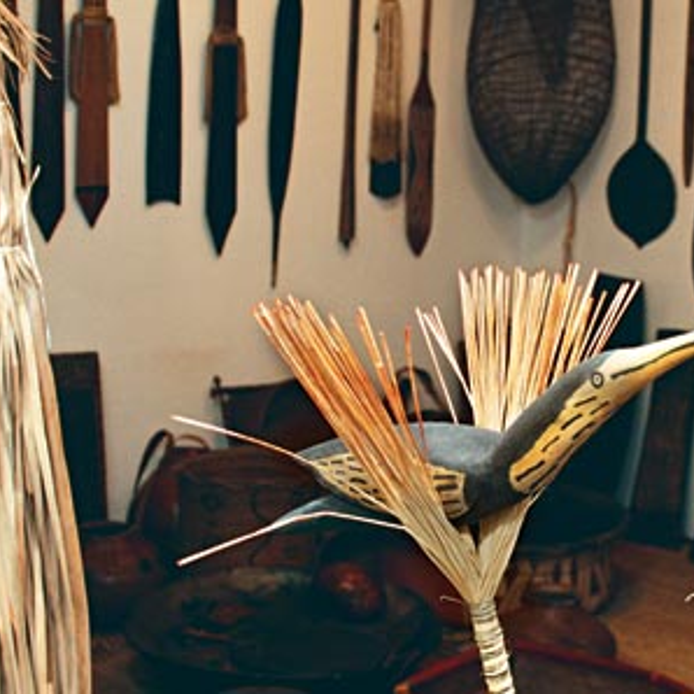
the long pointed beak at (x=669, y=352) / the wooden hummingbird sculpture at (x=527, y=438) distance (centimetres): 12.7
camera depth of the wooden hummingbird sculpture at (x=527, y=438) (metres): 1.486
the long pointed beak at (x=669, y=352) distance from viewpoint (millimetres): 1456
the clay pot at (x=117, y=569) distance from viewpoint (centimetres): 288.3
